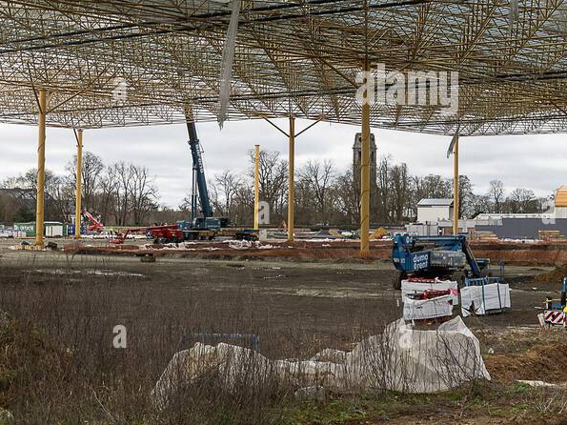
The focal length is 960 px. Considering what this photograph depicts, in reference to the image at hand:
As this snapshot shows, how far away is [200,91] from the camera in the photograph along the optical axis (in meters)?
62.8

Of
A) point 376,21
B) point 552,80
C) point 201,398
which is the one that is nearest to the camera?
point 201,398

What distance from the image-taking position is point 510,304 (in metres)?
27.6

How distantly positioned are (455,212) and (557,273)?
27.8 metres

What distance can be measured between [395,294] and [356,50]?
1868cm

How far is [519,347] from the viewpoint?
1536 cm

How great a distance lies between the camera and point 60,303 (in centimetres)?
1266

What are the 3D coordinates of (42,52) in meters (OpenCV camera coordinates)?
(-12.82, -8.61, 53.23)

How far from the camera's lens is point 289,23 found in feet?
134

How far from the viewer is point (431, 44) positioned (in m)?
44.6

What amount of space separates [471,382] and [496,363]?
2.20 metres

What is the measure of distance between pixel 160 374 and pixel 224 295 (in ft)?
52.2

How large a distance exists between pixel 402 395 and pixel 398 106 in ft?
169

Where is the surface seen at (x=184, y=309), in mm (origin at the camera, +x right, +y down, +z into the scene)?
(-1715, 1686, 17585)

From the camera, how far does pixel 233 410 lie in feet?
30.3

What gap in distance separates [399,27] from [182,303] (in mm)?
24345

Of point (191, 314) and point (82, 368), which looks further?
point (191, 314)

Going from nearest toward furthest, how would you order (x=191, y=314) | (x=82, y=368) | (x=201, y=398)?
1. (x=201, y=398)
2. (x=82, y=368)
3. (x=191, y=314)

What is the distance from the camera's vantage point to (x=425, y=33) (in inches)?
1700

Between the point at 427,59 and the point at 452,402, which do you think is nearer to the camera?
the point at 452,402

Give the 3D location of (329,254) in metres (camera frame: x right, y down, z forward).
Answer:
(2.53, 2.31, 53.31)

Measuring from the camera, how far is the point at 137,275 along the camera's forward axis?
36.4 meters
